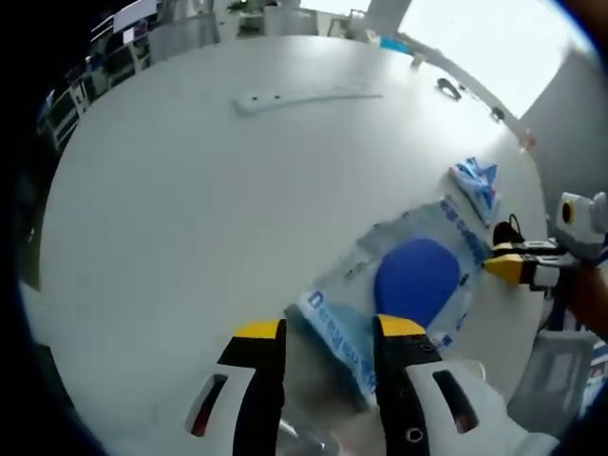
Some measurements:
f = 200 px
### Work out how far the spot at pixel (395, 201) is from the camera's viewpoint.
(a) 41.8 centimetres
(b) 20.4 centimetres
(b) 20.4 centimetres

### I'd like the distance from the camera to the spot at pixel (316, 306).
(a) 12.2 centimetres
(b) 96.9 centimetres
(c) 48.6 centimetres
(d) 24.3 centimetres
(a) 12.2 centimetres

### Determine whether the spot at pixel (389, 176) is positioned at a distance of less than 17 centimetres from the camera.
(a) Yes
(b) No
(b) No

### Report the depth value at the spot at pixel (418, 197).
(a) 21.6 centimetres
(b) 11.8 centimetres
(a) 21.6 centimetres

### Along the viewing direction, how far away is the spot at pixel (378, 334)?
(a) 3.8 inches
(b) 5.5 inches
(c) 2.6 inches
(a) 3.8 inches

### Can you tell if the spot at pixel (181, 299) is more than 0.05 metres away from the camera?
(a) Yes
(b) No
(a) Yes

